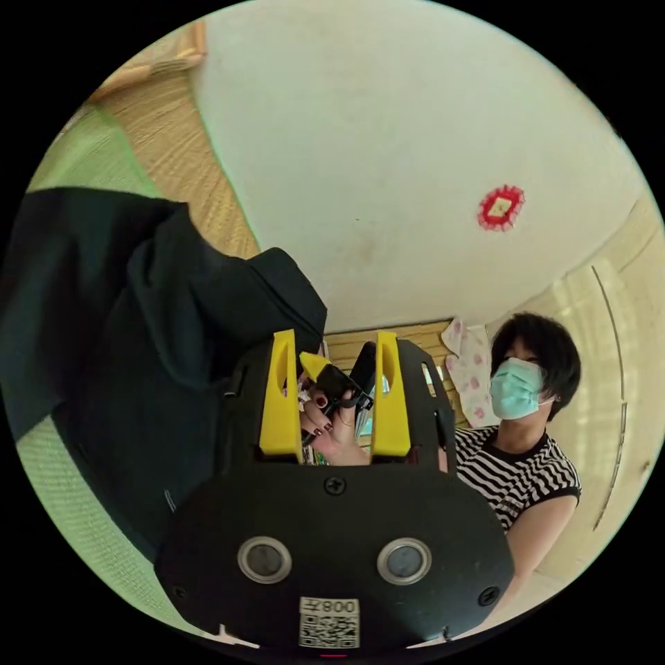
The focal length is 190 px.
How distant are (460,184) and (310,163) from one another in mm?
574

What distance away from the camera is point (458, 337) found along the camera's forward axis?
2010 mm

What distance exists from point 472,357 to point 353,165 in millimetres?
2320

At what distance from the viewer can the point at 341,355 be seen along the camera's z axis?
193.3 cm

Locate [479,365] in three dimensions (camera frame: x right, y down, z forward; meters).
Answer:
(1.744, 0.318, 1.957)

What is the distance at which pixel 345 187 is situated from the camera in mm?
576

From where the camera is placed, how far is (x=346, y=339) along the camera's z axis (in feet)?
6.522

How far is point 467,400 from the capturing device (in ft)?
5.879

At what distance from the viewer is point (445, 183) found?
0.530m

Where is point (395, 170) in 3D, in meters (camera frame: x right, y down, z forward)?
(0.211, -0.579, 0.504)

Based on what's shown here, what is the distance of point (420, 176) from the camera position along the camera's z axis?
1.700ft

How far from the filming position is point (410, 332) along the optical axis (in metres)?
2.049

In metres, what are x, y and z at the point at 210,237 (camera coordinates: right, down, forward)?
(-0.300, -0.245, 0.376)

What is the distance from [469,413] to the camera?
173.9 cm
